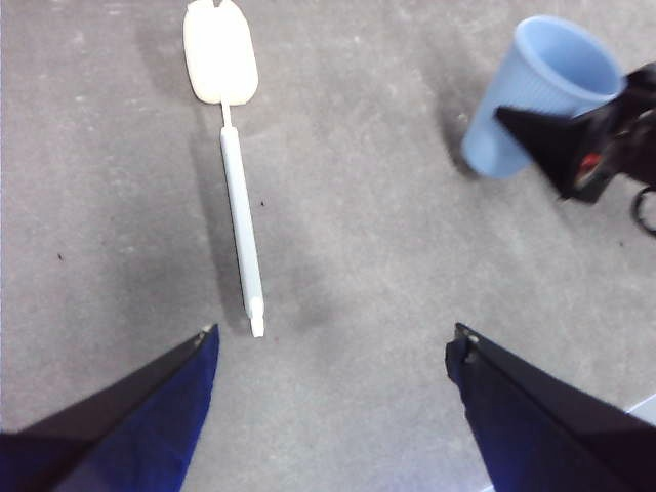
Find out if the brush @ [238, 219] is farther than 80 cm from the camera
no
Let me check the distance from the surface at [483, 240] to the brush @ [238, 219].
Roughly 21.6 cm in a straight line.
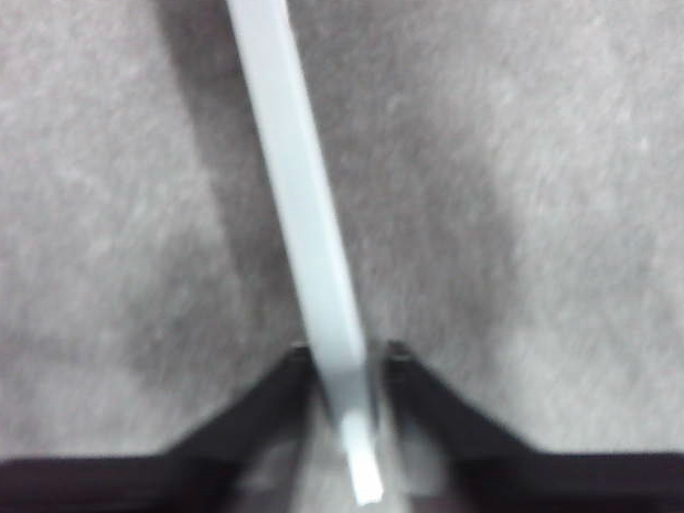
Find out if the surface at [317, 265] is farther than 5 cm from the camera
yes
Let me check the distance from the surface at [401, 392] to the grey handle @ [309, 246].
Roughly 3.8 cm in a straight line.
